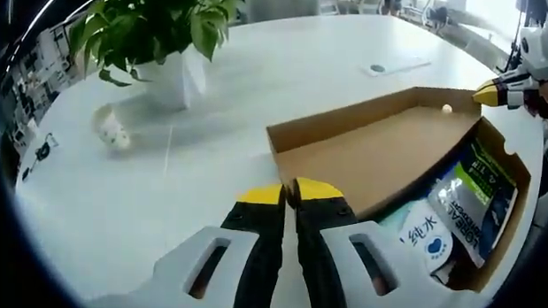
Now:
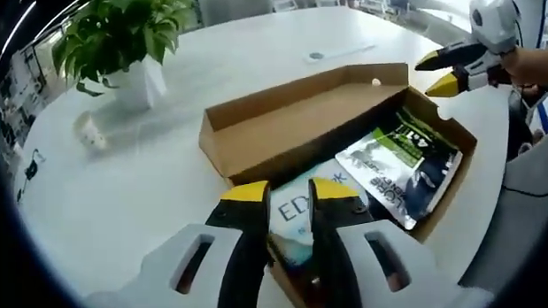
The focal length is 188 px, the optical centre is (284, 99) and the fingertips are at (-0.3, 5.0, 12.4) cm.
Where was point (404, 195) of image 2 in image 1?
[480, 235]
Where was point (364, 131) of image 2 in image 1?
[448, 166]
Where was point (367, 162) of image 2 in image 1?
[453, 202]
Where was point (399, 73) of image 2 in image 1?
[475, 102]
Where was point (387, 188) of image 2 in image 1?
[468, 229]
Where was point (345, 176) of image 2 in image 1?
[435, 219]
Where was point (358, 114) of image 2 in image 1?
[441, 146]
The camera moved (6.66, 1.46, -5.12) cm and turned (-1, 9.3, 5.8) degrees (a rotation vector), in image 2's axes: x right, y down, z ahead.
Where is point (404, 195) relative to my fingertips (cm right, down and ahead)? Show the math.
In image 1: (480, 235)
Lens distortion: too large to triangulate
Depth by eye ~ 14.5 cm
Right of the camera ~ 12.2 cm
Down from the camera ~ 9.8 cm
Offset = (right, down, depth) - fingertips = (12.2, 9.8, 14.5) - (-0.3, 5.0, 12.4) = (12.5, 4.8, 2.1) cm
Between the fingers? no
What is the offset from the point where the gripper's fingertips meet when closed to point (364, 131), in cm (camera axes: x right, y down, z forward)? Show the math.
In image 1: (448, 166)
Lens distortion: too large to triangulate
Depth by eye ~ 22.8 cm
Right of the camera ~ 10.4 cm
Down from the camera ~ 4.1 cm
Offset = (right, down, depth) - fingertips = (10.4, 4.1, 22.8) - (-0.3, 5.0, 12.4) = (10.7, -0.9, 10.4) cm
Between the fingers? no
